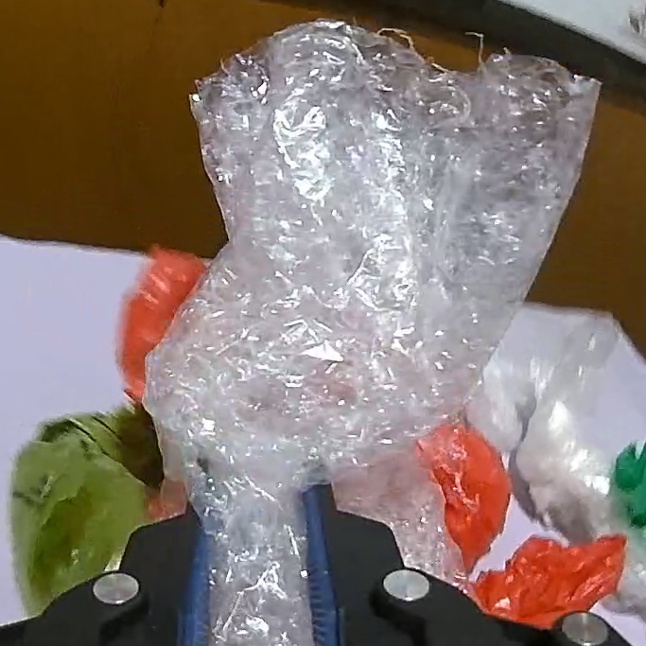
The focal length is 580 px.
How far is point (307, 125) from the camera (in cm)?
10.8
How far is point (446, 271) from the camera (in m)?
0.116
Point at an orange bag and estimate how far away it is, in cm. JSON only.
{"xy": [172, 275], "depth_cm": 20.8}
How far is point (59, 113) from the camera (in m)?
0.911
